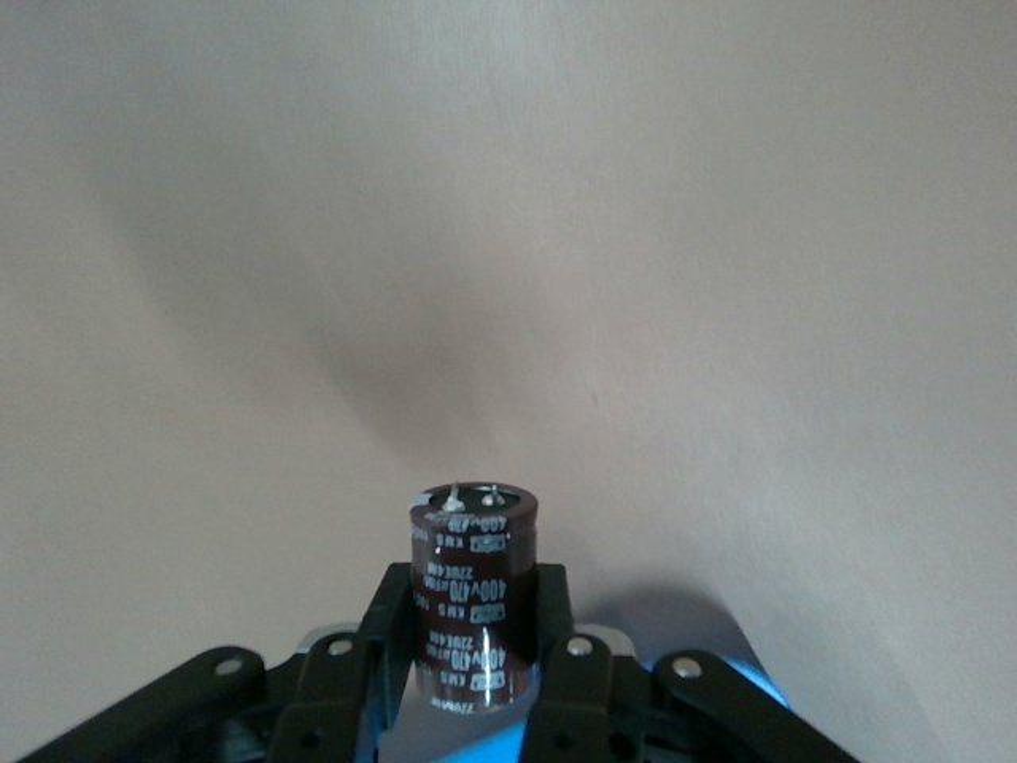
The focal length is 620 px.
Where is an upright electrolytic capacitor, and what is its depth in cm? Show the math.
Location: (474, 608)
Edge pixels: (474, 482), (474, 711)
Apparent span = 711 - 482 = 229 px
Actual span: about 5.0 cm
Distance from the camera = focal length * actual span / apparent span = 620 * 5.0 / 229 = 13.5 cm
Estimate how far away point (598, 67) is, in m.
0.21
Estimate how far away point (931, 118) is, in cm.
20.1
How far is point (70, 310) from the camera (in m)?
0.24
